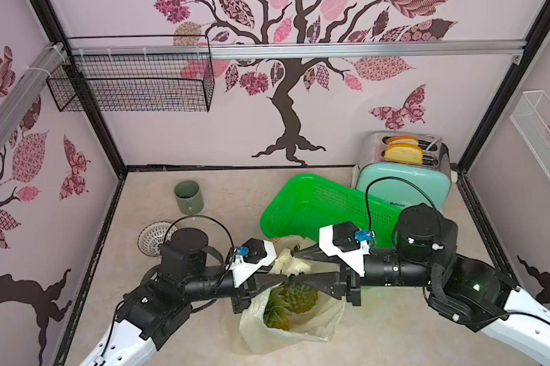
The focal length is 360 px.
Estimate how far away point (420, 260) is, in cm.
47.4
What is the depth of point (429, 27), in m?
0.92
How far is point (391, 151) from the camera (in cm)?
100.6
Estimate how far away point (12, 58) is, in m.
0.77
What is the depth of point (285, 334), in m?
0.65
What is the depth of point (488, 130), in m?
1.13
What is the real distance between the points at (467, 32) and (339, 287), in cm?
81.1
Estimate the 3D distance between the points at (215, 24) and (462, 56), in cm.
66.1
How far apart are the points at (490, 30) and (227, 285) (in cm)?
92.4
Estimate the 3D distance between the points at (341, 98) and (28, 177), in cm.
84.4
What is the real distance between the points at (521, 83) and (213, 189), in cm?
94.4
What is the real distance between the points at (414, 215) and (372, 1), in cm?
64.3
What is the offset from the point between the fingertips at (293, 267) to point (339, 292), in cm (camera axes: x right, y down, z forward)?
6.4, 2.7, -4.6
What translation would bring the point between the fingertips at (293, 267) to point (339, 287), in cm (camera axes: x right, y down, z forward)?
6.2, 1.6, -6.2
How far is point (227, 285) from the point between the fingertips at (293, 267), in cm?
11.7
